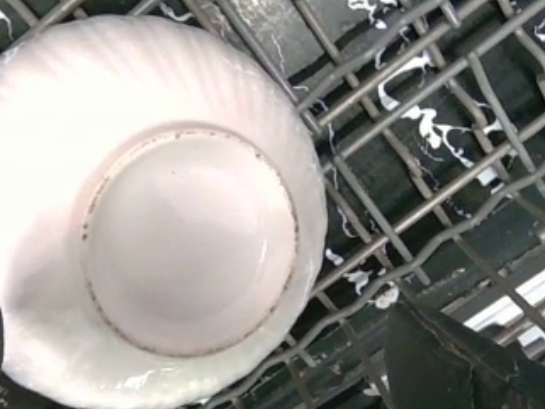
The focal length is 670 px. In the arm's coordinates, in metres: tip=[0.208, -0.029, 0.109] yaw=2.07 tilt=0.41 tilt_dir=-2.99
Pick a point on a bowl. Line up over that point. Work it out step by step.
Bowl: pixel (124, 189)
Where the gripper would land: (191, 299)
Error right in the image ≈ -0.014 m
Error up in the image ≈ 0.025 m
Image right, in the arm's axes = (cos(yaw), sin(yaw)) = (cos(2.07), sin(2.07)) = (-0.479, 0.878)
Image up, in the arm's axes = (-sin(yaw), cos(yaw)) = (-0.878, -0.479)
Move = error right × image right + error up × image up = -0.014 × (-0.479, 0.878) + 0.025 × (-0.878, -0.479) = (-0.015, -0.024) m
Target = tip + move = (0.208, -0.029) + (-0.015, -0.024) = (0.193, -0.053) m
Length of the move = √((-0.015)² + (-0.024)²) = 0.028 m
Lined up before the move (within 0.02 m)? 0.028 ≥ 0.02, so no
